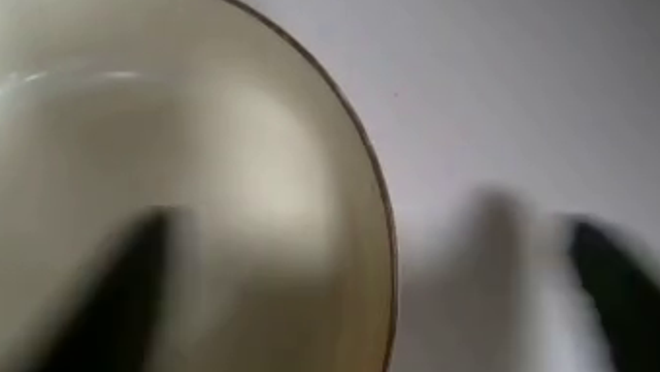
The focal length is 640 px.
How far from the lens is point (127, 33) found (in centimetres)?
15.6

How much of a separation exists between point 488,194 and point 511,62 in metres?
0.030

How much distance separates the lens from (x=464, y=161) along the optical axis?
14.0 cm

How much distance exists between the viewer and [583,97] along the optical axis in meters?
0.139

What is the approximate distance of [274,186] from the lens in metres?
0.146

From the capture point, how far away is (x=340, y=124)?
0.143 metres

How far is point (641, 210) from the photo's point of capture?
0.133 m

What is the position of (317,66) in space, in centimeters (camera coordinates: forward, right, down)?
(14.3, -0.3, -2.6)

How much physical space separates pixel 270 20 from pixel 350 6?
0.019 meters

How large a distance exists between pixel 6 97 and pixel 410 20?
10.2 cm

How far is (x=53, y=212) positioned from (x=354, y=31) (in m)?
0.085

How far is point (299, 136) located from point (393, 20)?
0.114 feet

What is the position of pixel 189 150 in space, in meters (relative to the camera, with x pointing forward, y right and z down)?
(0.154, -0.034, -0.008)

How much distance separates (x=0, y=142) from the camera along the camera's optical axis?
16.2 cm

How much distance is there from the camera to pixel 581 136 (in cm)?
13.7

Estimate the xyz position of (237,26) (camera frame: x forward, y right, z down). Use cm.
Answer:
(14.9, -2.1, -3.6)

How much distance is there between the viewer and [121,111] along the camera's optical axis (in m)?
0.159
